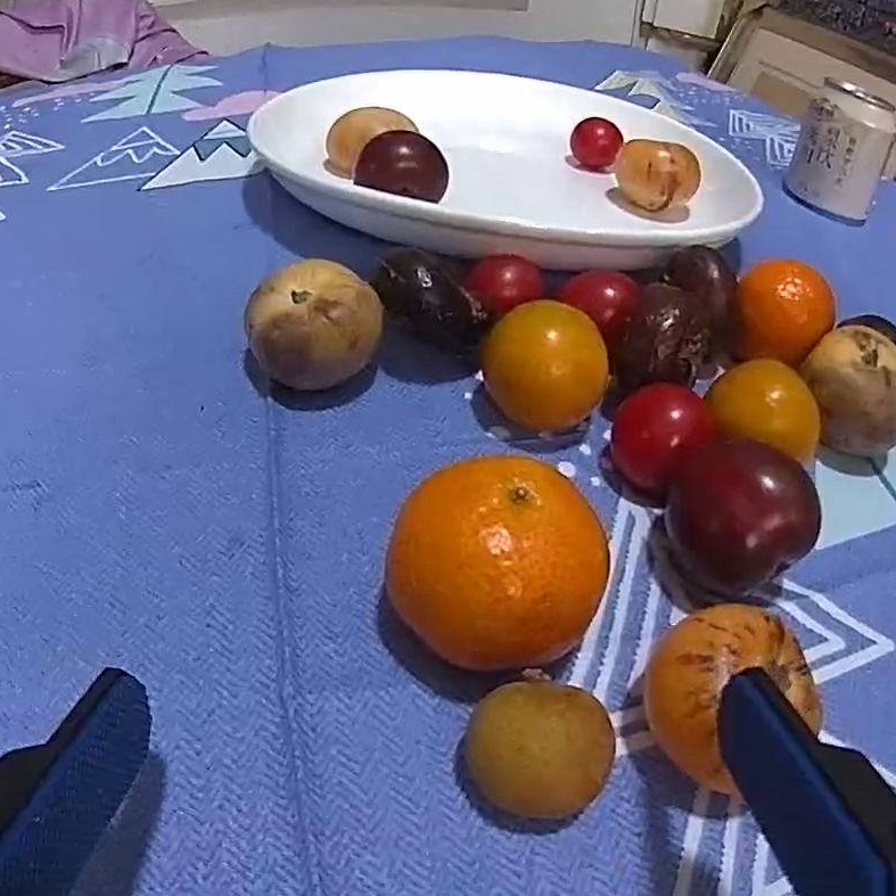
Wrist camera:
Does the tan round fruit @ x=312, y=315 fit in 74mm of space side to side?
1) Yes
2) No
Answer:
1
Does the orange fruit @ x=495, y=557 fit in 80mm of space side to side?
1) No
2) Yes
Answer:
2
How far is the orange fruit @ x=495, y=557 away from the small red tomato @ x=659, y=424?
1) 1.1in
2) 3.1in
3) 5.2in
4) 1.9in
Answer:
2
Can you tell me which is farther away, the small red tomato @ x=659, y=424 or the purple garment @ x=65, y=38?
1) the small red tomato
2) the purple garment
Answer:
2
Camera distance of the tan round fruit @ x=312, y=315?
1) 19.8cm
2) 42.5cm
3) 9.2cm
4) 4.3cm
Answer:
1
